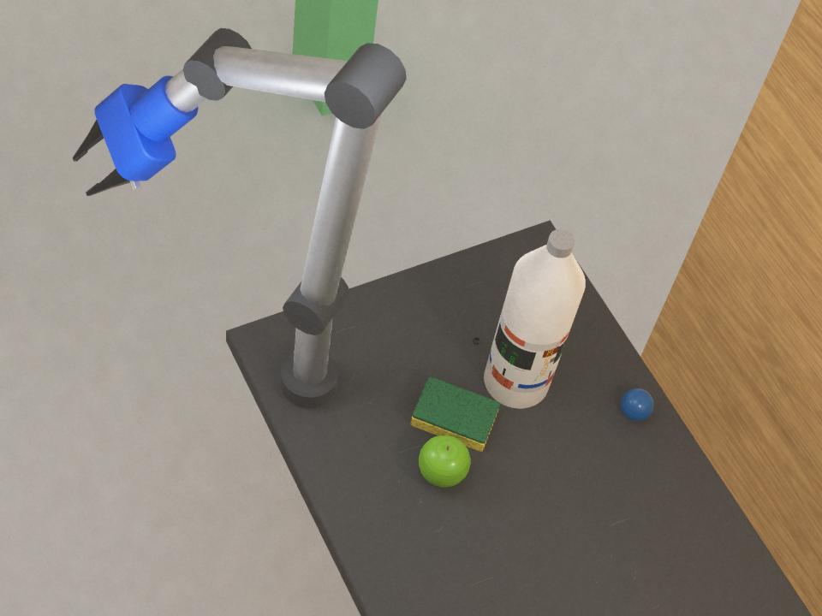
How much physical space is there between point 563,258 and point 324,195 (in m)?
0.31

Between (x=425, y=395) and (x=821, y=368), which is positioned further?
(x=821, y=368)

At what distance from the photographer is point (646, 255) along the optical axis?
3.06 metres

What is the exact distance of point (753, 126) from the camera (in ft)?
6.86

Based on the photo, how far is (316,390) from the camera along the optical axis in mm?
1799

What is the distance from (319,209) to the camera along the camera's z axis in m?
1.51

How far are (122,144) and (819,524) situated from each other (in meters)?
1.28

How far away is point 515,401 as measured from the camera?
1.84 meters

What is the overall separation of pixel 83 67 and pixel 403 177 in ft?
2.53

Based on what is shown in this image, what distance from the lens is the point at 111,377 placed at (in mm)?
2751

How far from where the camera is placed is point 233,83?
5.087ft

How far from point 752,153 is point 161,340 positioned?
1258mm

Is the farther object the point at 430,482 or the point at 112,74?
the point at 112,74

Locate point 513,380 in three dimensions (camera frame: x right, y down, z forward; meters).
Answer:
(0.130, 0.092, 1.805)

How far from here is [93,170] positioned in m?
3.03

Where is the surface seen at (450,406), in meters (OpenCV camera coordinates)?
(0.051, 0.127, 1.816)

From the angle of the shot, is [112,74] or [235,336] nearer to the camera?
[235,336]
